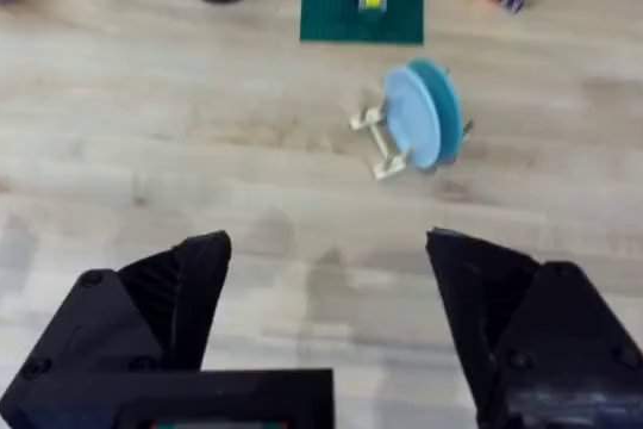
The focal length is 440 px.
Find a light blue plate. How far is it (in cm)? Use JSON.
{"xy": [411, 111], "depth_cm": 46.7}
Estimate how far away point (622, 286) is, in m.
0.512
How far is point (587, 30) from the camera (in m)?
0.567
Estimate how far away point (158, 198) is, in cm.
53.0
